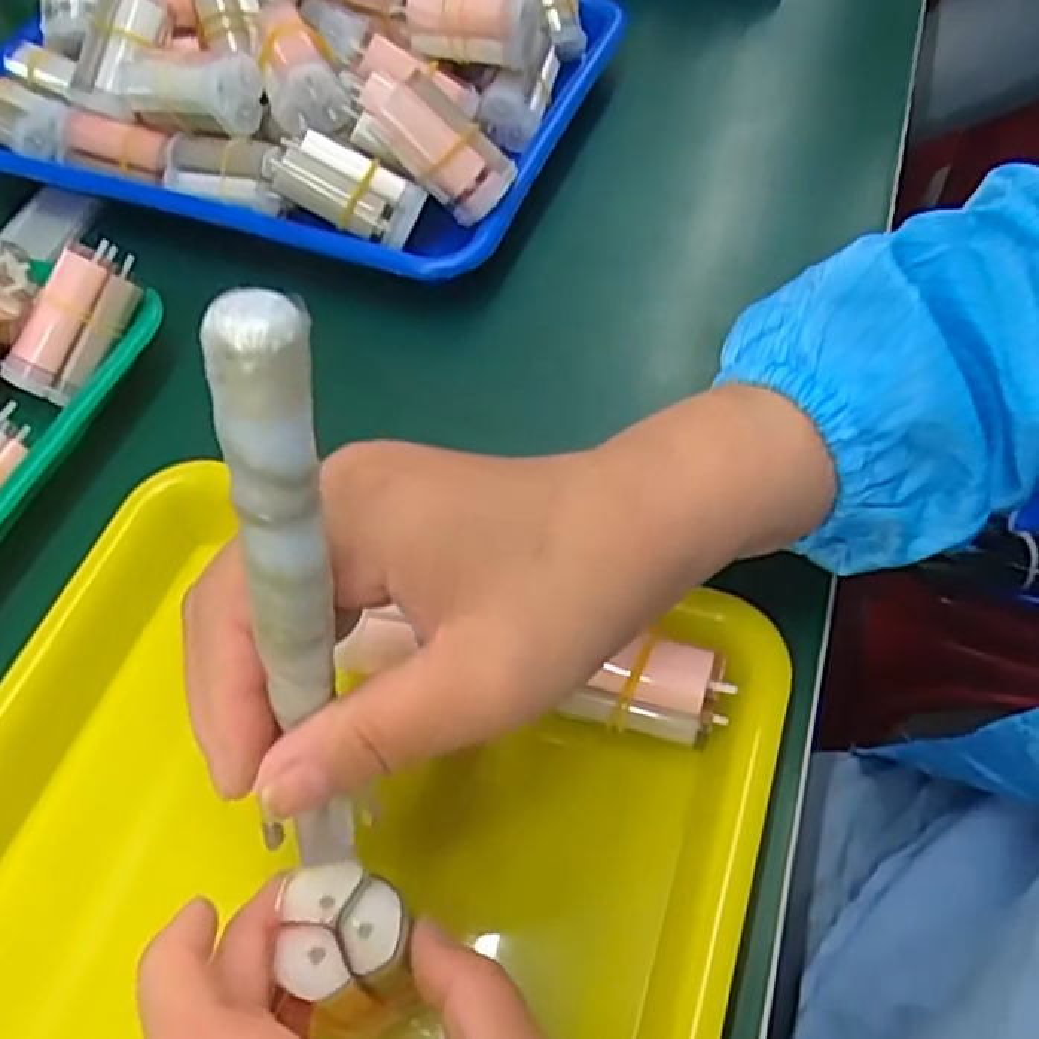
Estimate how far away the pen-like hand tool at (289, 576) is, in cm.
20.1
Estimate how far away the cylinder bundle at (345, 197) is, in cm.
43.9
